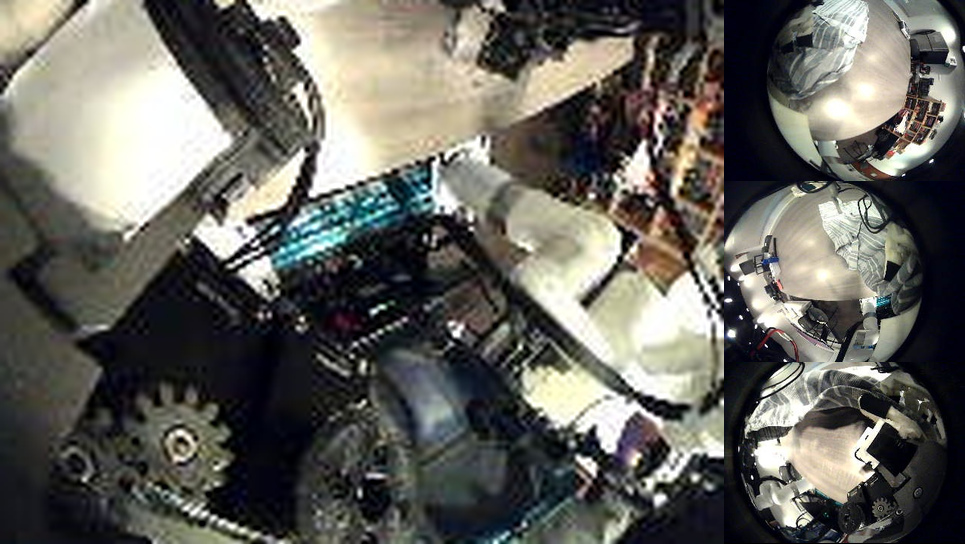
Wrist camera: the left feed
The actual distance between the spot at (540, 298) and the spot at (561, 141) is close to 2.185 m.
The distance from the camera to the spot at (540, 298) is 0.358 m.
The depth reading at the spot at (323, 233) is 0.531 m.
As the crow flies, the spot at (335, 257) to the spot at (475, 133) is 0.324 m.
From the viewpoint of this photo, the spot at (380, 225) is 0.570 m away.
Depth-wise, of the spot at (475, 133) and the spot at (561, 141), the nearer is the spot at (475, 133).
